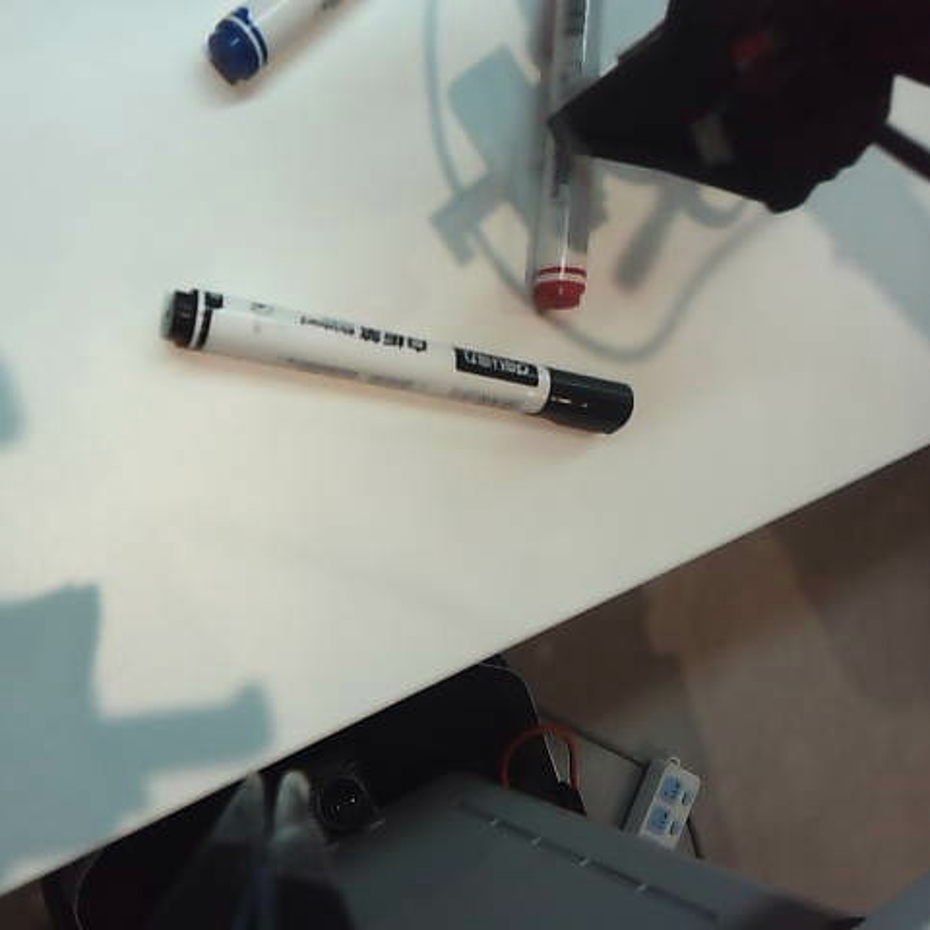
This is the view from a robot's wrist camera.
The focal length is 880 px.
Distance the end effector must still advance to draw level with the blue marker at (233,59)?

19.3 cm.

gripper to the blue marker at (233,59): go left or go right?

Left.

